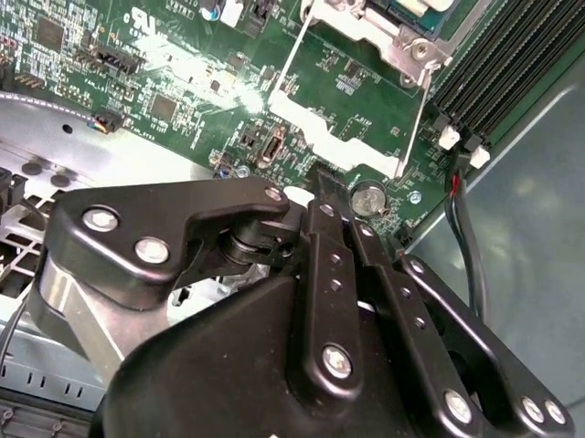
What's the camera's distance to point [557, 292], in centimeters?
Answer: approx. 13.3 cm
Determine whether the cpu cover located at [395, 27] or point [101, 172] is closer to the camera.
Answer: the cpu cover located at [395, 27]
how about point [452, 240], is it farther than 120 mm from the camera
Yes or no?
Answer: yes
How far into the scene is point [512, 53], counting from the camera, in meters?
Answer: approx. 0.165 m
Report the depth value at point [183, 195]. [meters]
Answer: approx. 0.093 m
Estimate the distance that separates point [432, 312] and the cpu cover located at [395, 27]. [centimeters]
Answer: approx. 12.2 cm
